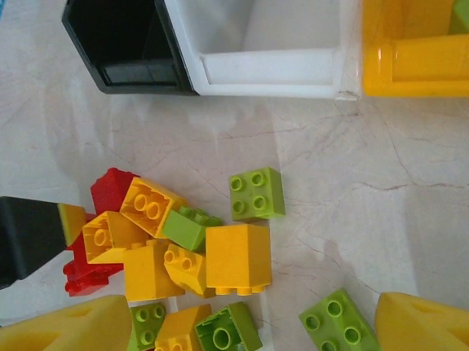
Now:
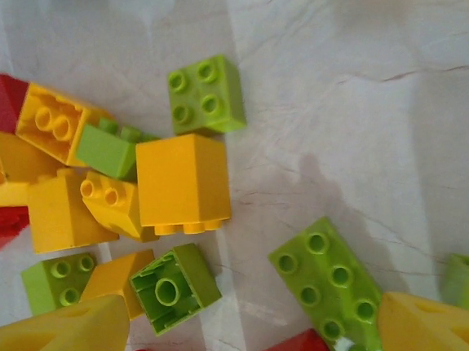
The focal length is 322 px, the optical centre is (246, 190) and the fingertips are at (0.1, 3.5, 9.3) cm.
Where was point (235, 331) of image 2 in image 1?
out of view
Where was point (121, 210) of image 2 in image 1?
[192, 274]
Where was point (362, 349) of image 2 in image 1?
out of view
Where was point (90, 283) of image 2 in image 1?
[162, 328]
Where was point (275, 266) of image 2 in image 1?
[303, 324]
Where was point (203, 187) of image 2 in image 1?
[252, 262]
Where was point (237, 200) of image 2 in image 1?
[277, 271]
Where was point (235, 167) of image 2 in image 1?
[276, 245]
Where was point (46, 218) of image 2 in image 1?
[137, 275]
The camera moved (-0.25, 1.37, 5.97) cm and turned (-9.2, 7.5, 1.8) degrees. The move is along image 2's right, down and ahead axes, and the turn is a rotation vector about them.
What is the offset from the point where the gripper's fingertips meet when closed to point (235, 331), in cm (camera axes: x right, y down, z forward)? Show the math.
In image 1: out of view, so can't triangulate
Estimated depth ≈ 16.2 cm
Right of the camera = (x − centre x) × depth ÷ focal length = (235 − 246) × 16.2 ÷ 322 = -0.6 cm
Down from the camera = (y − centre y) × depth ÷ focal length = (331 − 190) × 16.2 ÷ 322 = 7.1 cm
Offset = (right, down, depth) − fingertips = (-0.6, 7.1, 16.2) − (0.1, 3.5, 9.3) = (-0.7, 3.6, 6.9) cm
If I closed now, would that point be between the fingertips? no
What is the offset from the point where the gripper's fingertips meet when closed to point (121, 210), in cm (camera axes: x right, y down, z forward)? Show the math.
In image 1: (192, 274)
Lens distortion: small
Corrected for the turn = (192, 274) rotated by (9.2, -7.5, -1.8) degrees = (152, 224)
Parallax in x = 152 − 121 = 31 px
Pixels from centre = 152 − 246 = -94 px
Depth = (focal length × move right − pixels from centre × move ahead) ÷ parallax = (322 × (-0.25) − (-94) × 5.97) ÷ 31 = (-80.5 − (-561.18)) ÷ 31 = 480.68 ÷ 31 = 15.5 cm
Right of the camera = (x − centre x) × depth ÷ focal length = (121 − 246) × 15.5 ÷ 322 = -6.0 cm
Down from the camera = (y − centre y) × depth ÷ focal length = (210 − 190) × 15.5 ÷ 322 = 1.0 cm
Offset = (right, down, depth) − fingertips = (-6.0, 1.0, 15.5) − (0.1, 3.5, 9.3) = (-6.1, -2.5, 6.2) cm
If I closed now, would that point be between the fingertips? no
